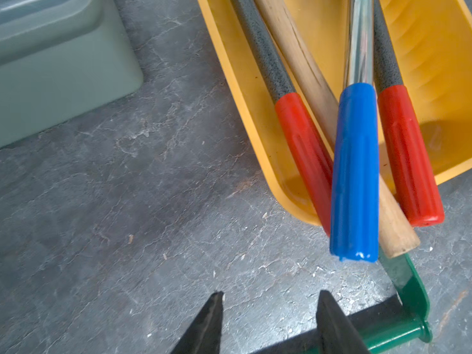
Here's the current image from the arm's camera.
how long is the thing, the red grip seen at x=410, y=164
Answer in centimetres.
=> Approx. 11.3 cm
